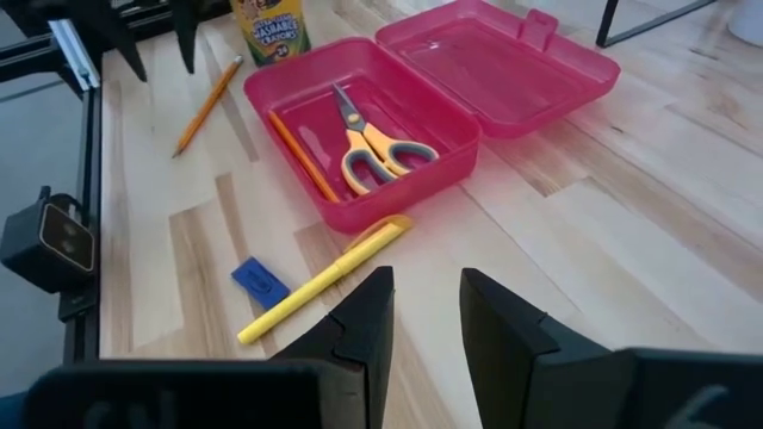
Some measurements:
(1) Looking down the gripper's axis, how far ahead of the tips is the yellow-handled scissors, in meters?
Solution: 0.239 metres ahead.
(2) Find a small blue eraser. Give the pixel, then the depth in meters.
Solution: (259, 283), 0.260 metres
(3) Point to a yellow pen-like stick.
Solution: (322, 280)
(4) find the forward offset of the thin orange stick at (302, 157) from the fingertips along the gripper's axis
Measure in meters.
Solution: 0.238 metres.
